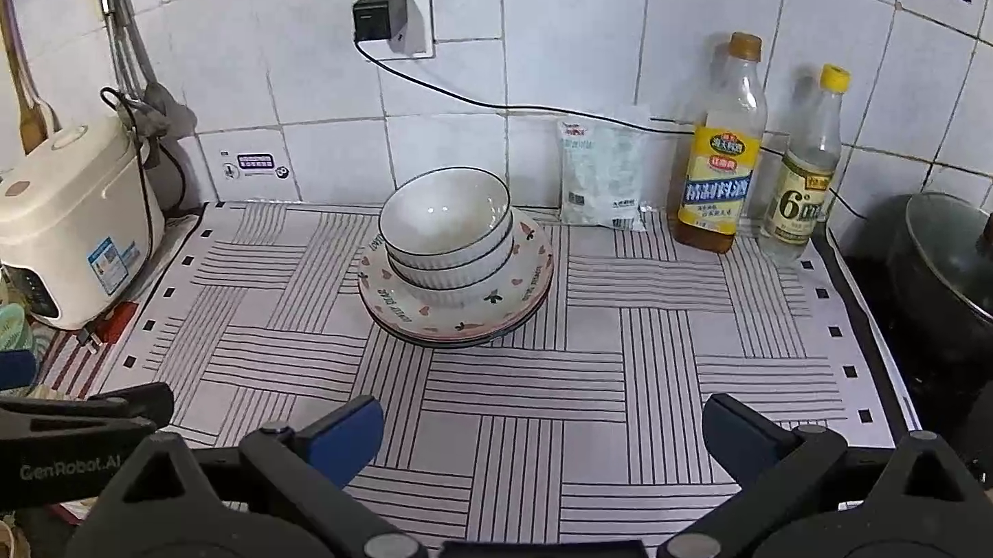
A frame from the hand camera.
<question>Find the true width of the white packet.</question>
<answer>Roughly 9 cm</answer>
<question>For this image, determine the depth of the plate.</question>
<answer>Roughly 50 cm</answer>
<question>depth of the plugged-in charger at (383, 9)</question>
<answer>Roughly 42 cm</answer>
